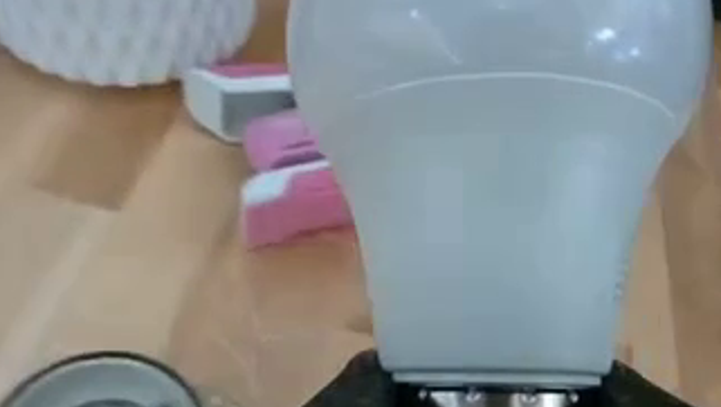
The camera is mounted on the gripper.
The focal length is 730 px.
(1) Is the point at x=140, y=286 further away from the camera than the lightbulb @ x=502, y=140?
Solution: Yep.
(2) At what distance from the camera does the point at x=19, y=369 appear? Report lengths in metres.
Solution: The z-distance from the camera to the point at x=19, y=369 is 0.227 meters.
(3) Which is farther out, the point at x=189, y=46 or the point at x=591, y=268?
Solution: Between the point at x=189, y=46 and the point at x=591, y=268, the greater distance from the camera belongs to the point at x=189, y=46.
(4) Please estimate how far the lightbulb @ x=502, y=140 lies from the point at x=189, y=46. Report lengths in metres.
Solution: The straight-line distance between the lightbulb @ x=502, y=140 and the point at x=189, y=46 is 0.253 meters.
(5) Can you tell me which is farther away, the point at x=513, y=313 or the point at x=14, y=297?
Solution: Of the two, the point at x=513, y=313 and the point at x=14, y=297, the farther is the point at x=14, y=297.
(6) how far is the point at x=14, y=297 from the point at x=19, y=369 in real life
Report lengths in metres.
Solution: Measured point to point, the point at x=19, y=369 and the point at x=14, y=297 are 0.028 meters apart.
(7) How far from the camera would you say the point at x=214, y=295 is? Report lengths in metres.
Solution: The camera depth at the point at x=214, y=295 is 0.257 meters.
